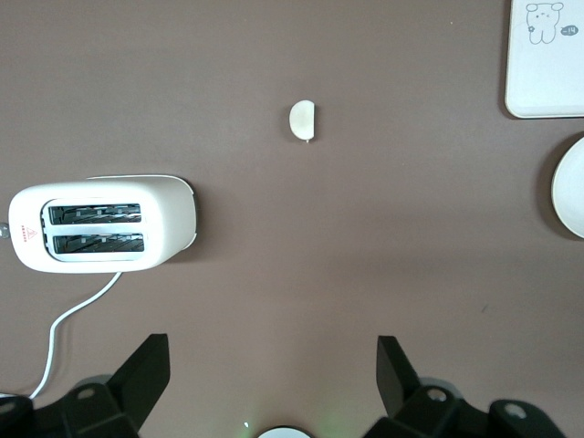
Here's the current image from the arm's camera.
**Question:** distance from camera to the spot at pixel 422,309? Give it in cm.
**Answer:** Estimated at 66.4 centimetres.

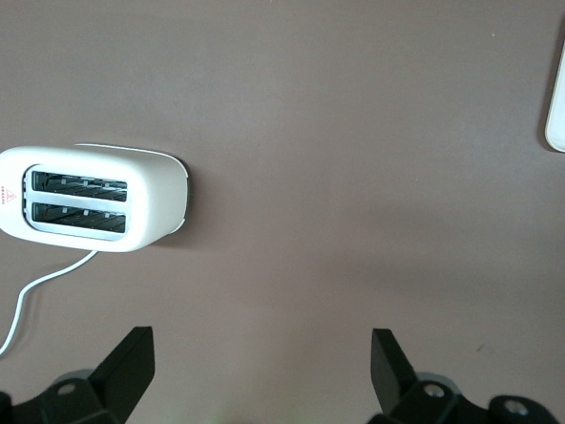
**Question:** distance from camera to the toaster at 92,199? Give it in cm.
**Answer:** Estimated at 48.9 centimetres.

